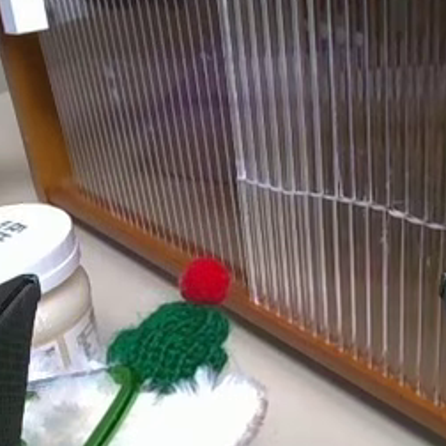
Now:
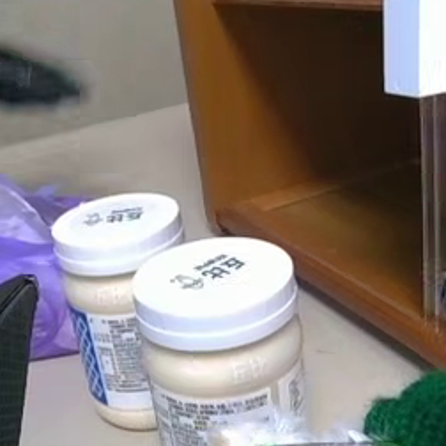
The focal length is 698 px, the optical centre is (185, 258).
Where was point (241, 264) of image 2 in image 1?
[23, 227]
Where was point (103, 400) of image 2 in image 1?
out of view
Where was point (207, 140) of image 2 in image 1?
[29, 120]
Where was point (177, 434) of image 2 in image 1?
out of view
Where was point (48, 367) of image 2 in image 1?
out of view
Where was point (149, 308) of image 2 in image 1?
out of view
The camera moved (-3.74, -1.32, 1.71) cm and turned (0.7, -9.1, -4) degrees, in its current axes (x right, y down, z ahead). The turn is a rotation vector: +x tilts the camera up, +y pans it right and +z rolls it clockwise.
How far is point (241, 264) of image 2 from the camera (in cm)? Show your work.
Match in image 1: (23, 227)
Lens distortion: small
With the camera's turn undone = (23, 227) rotated by (-0.7, 9.1, 4) degrees = (139, 229)
Parallax in x = 139 − 241 = -102 px
Pixels from centre = 139 − 185 = -46 px
Depth = (focal length × move right − pixels from centre × move ahead) ÷ parallax = (698 × (-3.74) − (-46) × 1.71) ÷ (-102) = (-2610.52 − (-78.66)) ÷ (-102) = -2531.86 ÷ (-102) = 24.8 cm
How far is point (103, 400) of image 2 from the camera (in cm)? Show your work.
Match in image 1: out of view, so can't triangulate
Estimated depth ≈ 31.8 cm
